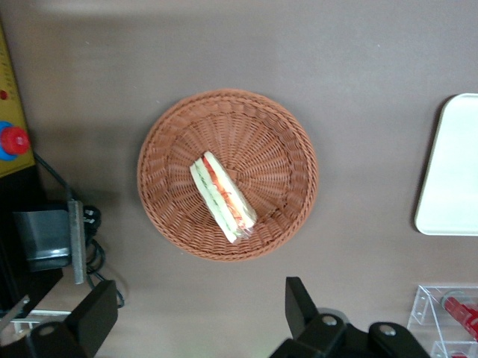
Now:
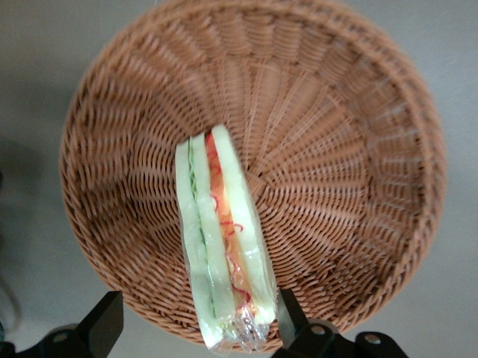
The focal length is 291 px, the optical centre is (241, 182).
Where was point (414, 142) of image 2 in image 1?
[294, 133]
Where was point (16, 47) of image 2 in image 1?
[95, 144]
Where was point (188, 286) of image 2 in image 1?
[216, 236]
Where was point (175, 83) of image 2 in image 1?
[179, 137]
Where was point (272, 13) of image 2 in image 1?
[215, 100]
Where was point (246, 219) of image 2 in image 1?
[231, 189]
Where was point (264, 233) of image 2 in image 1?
[245, 195]
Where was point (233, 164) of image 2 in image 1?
[219, 167]
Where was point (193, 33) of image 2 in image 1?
[183, 116]
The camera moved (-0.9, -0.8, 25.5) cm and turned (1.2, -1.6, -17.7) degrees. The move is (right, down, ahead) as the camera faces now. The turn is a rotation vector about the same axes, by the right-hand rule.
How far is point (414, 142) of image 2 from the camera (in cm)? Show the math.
In image 1: (294, 133)
Lens distortion: small
Without the rotation = (294, 133) rotated by (-1.2, 1.6, 17.7) degrees = (314, 159)
Disparity in x = 314 - 414 = -100 px
Pixels from centre = 314 - 241 = 73 px
Depth = (focal length × move right - pixels from centre × move ahead) / disparity = (291 × (-0.9) - 73 × 25.5) / (-100) = (-261.9 - 1861.5) / (-100) = -2123.4 / (-100) = 21.2 cm
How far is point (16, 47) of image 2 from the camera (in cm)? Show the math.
In image 1: (95, 144)
Lens distortion: small
Without the rotation = (95, 144) rotated by (-1.2, 1.6, 17.7) degrees = (123, 110)
Disparity in x = 123 - 16 = 107 px
Pixels from centre = 123 - 241 = -118 px
Depth = (focal length × move right - pixels from centre × move ahead) / disparity = (291 × (-0.9) - (-118) × 25.5) / 107 = (-261.9 - (-3009)) / 107 = 2747.1 / 107 = 25.7 cm
